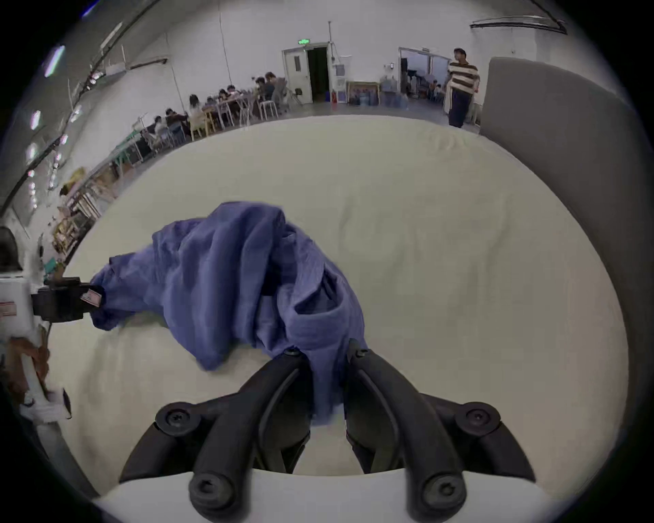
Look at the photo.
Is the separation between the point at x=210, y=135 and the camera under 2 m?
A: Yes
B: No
B
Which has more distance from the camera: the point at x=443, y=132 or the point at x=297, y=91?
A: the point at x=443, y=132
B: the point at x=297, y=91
B
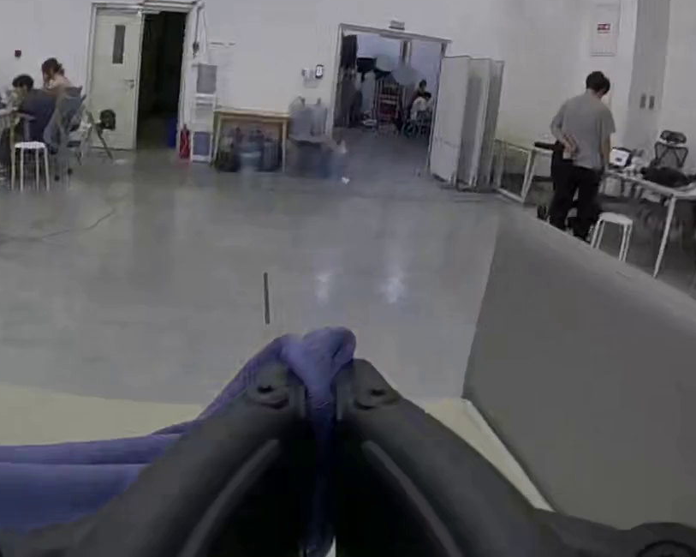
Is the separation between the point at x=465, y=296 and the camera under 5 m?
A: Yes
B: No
A
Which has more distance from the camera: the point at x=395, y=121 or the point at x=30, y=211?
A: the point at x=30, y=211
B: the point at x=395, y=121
B
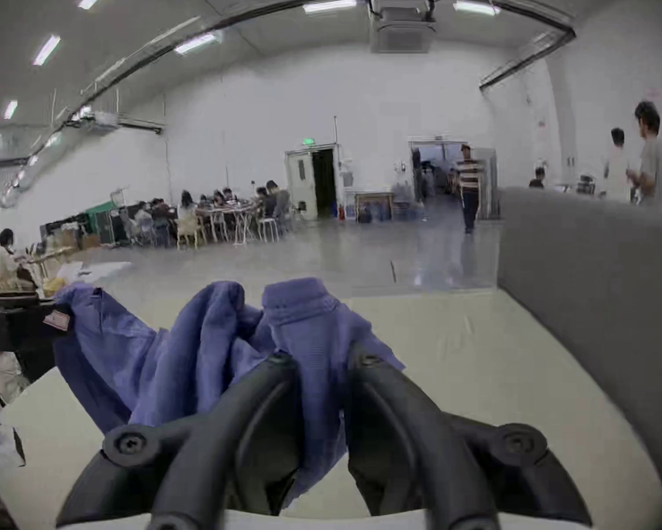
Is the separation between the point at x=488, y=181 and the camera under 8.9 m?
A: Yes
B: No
A
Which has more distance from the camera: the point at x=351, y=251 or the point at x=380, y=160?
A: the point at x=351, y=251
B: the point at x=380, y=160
B
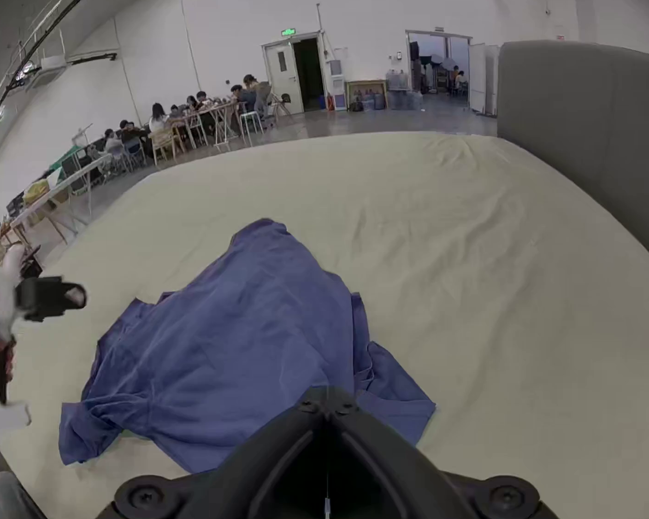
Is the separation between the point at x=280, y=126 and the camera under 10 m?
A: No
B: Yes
B
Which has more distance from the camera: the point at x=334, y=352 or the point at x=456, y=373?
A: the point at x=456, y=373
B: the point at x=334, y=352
A
